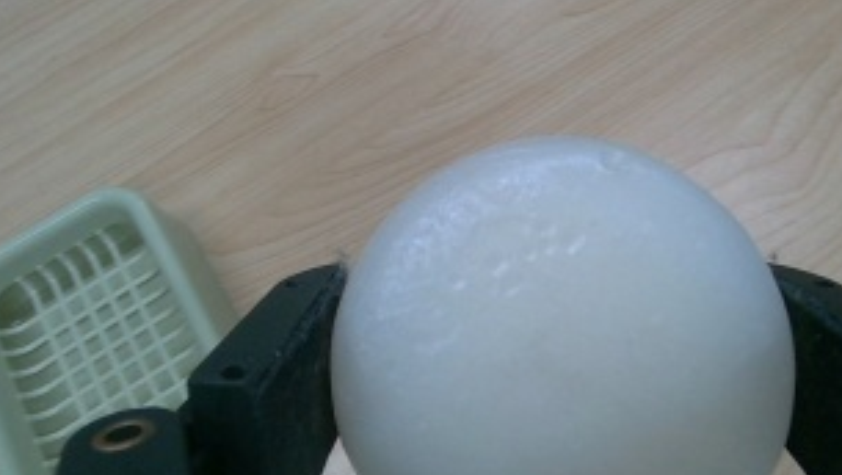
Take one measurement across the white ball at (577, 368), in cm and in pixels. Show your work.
True span ≈ 6.2 cm
Edges: (332, 368), (793, 368)
Span in the image = 793 − 332 = 461 px
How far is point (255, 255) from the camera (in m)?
0.26
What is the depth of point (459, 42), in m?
0.29
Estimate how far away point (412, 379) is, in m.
0.08
